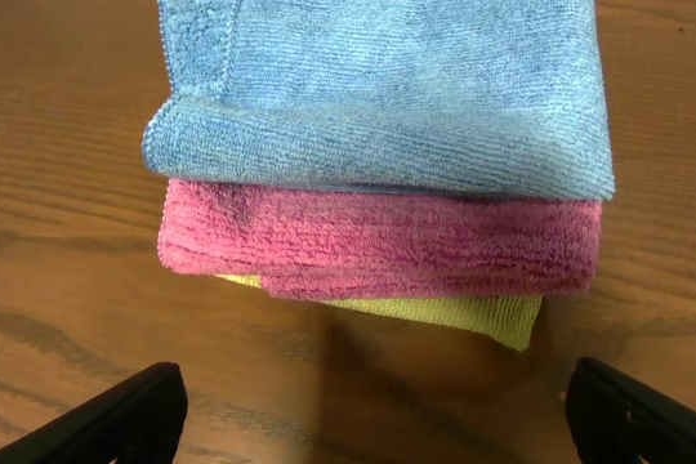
**Which way and how far, horizontally and vertically, to line the fingers up with the blue cloth seen at (391, 90)?**
Right by 0.8cm and up by 5.3cm

**How far apart sideways are the gripper tips and the pink cloth seen at (378, 245), and in what direction?**
Right by 0.4cm

**How far would the fingers have to move in a straight line to touch the yellow-green cloth seen at (468, 316)?**
8.1cm

**Along the gripper's forward direction, how far do the fingertips have left to the pink cloth seen at (378, 245)?**
5.6cm

**How far in front of the end effector tip, along its axis, is the blue cloth seen at (391, 90)?**
8.0cm

**From the hand camera, give the pink cloth seen at (378, 245)'s vertical offset from the gripper centerline.**
Up by 0.5cm

